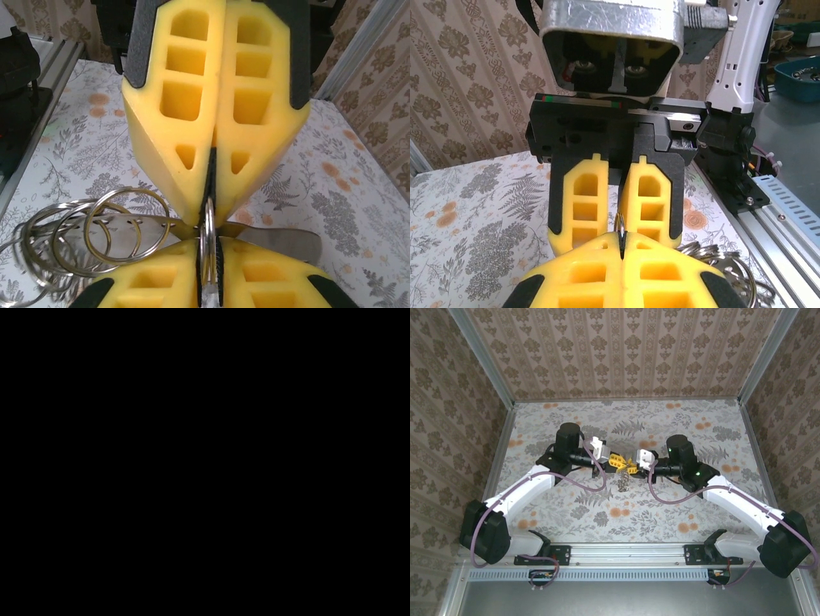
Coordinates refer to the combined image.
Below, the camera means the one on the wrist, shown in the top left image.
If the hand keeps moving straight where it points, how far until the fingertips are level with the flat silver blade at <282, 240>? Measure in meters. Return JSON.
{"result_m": 0.215}

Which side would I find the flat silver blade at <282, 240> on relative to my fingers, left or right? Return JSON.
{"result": "right"}

